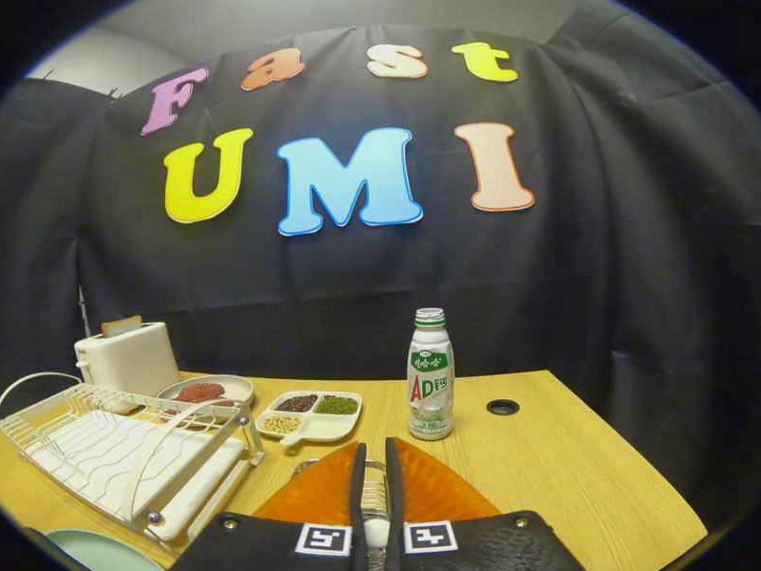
Would pulling the white drink bottle @ x=432, y=373 toward the white toaster mean dragging it to the left in the image?
[A] yes
[B] no
Answer: [A]
In the camera's image, would moving the white toaster straight to the left head it toward the white drink bottle @ x=432, y=373?
[A] no
[B] yes
Answer: [A]
